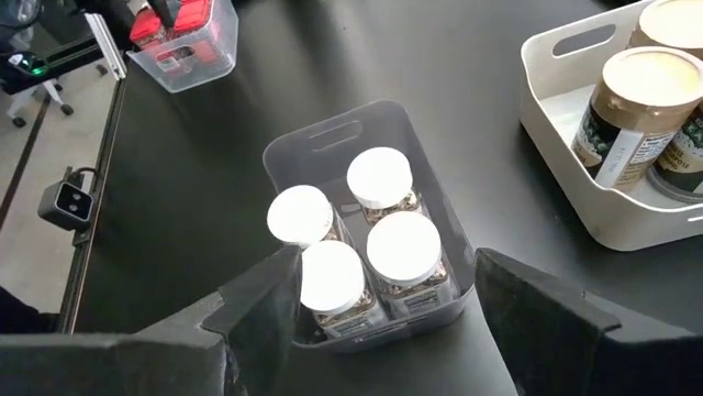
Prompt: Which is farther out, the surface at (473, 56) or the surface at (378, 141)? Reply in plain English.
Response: The surface at (473, 56) is farther.

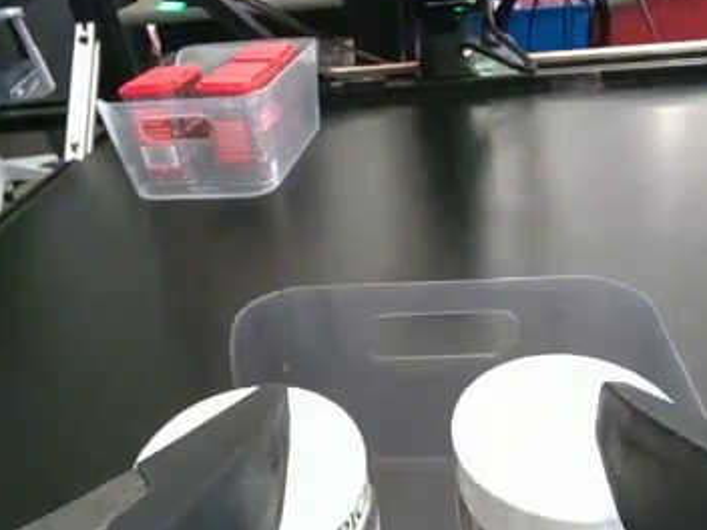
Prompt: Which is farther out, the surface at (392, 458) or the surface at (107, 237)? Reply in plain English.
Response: The surface at (107, 237) is farther.

